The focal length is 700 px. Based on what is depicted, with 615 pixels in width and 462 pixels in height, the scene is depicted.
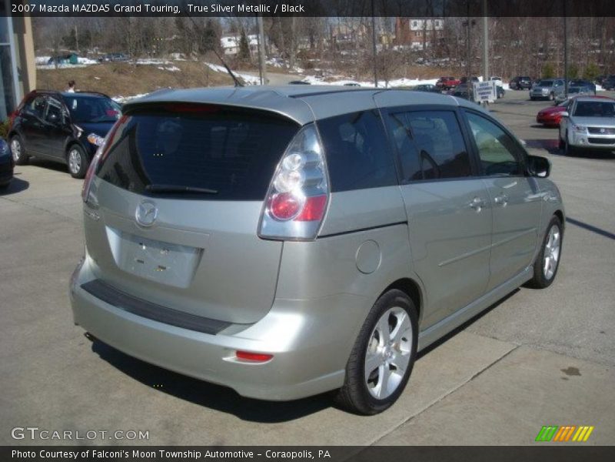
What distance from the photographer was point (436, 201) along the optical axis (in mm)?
4352

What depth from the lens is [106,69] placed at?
52969 mm

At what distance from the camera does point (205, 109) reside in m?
3.84

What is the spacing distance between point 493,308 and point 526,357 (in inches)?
43.4

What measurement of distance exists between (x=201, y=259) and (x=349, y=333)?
0.86 meters

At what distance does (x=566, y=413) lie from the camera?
162 inches

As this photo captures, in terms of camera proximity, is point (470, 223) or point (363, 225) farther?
point (470, 223)

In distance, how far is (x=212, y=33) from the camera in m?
9.91

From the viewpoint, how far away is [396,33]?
233 feet

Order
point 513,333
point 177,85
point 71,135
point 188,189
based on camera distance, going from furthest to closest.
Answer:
point 177,85 → point 71,135 → point 513,333 → point 188,189

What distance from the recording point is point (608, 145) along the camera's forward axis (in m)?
18.7

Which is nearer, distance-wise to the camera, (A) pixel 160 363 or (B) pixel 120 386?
(A) pixel 160 363

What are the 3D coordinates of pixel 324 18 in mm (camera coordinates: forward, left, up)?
(75875, -1789, 22923)

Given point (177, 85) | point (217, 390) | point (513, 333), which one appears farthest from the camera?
point (177, 85)

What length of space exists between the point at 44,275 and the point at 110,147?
2923 mm

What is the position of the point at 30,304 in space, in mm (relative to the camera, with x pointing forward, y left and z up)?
(5875, 2323, -615)

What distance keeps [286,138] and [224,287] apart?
820 mm

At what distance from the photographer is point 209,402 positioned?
416cm

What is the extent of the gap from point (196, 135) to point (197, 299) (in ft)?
2.95

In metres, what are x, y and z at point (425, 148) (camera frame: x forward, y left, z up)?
(4.52, -0.76, 0.53)

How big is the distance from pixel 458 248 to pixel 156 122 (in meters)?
2.08

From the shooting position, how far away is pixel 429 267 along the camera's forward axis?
4.27 meters

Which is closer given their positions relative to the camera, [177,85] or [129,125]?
[129,125]
